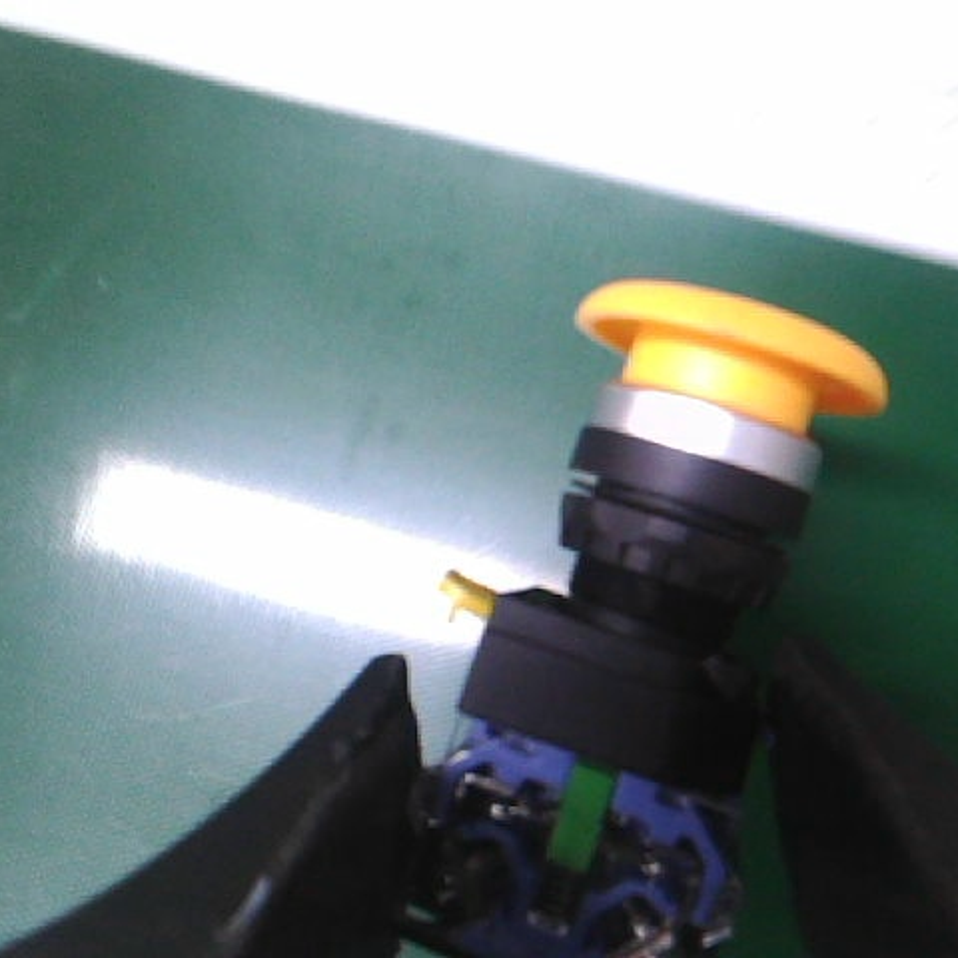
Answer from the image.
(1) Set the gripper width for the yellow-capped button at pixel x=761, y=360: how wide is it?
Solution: 0.5 inches
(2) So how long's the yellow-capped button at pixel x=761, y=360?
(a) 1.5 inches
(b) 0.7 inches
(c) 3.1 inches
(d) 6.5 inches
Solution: a
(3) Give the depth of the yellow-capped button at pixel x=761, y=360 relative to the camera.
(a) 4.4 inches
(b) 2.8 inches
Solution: a
